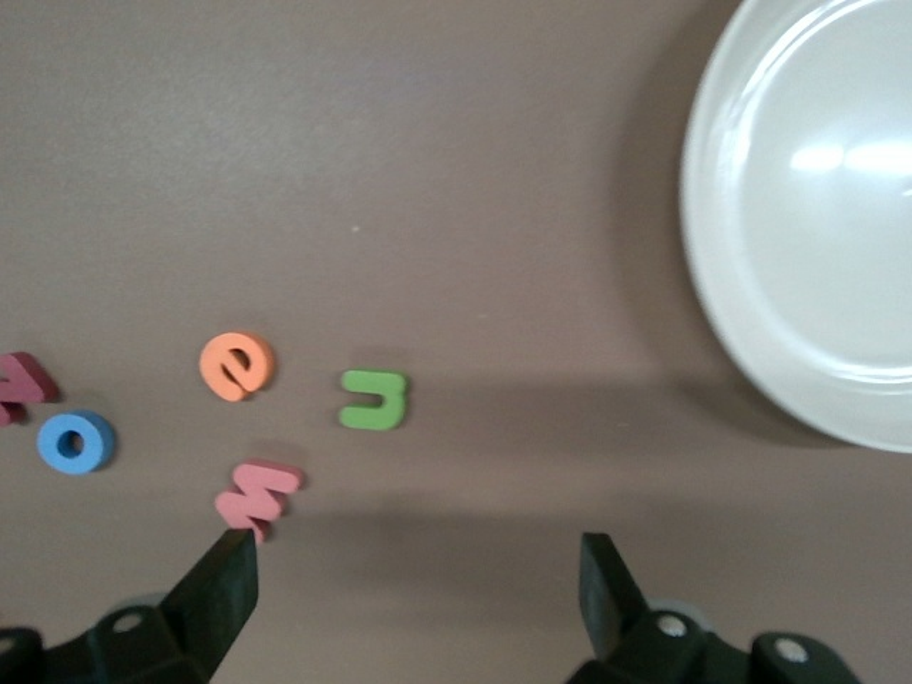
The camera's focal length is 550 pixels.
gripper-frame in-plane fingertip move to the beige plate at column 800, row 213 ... right 14.0 centimeters and up 10.4 centimeters
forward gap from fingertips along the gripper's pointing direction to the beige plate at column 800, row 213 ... 5.4 centimeters
